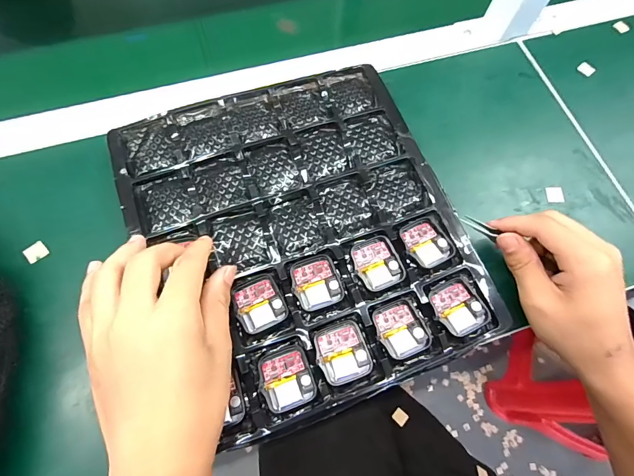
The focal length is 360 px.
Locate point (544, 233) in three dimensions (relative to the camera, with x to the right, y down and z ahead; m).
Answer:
(0.173, -0.003, 0.272)

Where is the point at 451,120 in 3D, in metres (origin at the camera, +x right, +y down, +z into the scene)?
(0.154, -0.134, 0.408)

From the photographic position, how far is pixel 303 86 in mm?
360

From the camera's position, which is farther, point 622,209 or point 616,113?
point 616,113

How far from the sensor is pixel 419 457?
1.333ft

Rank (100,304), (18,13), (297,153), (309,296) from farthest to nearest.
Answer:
(18,13) → (297,153) → (309,296) → (100,304)

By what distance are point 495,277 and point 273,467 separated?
292mm

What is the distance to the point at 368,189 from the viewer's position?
1.061ft

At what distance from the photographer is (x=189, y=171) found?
322 mm

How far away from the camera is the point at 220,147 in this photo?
33.0cm

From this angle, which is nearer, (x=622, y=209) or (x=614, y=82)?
(x=622, y=209)

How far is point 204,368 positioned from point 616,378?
0.958ft

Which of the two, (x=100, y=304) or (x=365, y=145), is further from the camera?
(x=365, y=145)

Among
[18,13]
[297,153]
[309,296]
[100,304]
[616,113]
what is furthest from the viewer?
[18,13]

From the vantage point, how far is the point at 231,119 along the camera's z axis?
341 mm

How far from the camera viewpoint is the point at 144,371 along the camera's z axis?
0.625ft

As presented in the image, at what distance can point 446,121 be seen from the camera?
409mm

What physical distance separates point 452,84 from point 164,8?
0.901 m

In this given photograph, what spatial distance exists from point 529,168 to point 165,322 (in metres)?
0.374

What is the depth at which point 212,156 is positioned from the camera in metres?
0.325

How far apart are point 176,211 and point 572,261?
314 mm

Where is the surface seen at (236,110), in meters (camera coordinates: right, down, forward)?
(-0.077, -0.123, 0.344)

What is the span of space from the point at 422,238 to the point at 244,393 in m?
0.188
